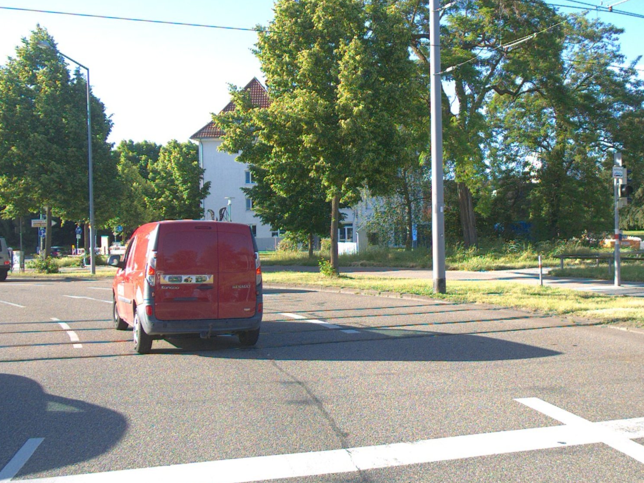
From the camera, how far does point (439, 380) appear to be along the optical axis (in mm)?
7490

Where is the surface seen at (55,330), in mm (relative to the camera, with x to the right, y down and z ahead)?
(-4588, 1465, 12380)

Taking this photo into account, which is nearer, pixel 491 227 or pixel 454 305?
pixel 454 305

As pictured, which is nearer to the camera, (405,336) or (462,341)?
(462,341)

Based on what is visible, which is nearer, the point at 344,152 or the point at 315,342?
the point at 315,342

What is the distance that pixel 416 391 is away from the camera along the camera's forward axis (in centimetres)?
698

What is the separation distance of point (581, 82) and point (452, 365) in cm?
3444

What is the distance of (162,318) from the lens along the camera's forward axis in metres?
9.13

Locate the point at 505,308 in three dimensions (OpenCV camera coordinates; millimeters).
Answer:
(3956, 1390, 14890)

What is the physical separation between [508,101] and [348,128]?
1751 centimetres

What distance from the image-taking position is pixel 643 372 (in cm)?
774

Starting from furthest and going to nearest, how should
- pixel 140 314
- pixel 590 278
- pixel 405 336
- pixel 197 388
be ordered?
pixel 590 278 → pixel 405 336 → pixel 140 314 → pixel 197 388

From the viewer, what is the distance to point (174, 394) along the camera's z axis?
7.07m

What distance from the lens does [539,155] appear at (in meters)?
36.3

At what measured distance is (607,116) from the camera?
118ft

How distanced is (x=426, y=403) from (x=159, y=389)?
2.76 m

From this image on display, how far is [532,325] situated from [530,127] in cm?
2940

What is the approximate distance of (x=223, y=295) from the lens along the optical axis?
368 inches

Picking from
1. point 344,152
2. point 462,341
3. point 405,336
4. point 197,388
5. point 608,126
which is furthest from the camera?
point 608,126

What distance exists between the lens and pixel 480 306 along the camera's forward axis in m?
15.6

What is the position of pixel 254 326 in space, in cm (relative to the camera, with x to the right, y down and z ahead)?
(-91, 109, 950)

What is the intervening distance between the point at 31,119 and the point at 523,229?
28588 millimetres

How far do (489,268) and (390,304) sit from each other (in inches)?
531
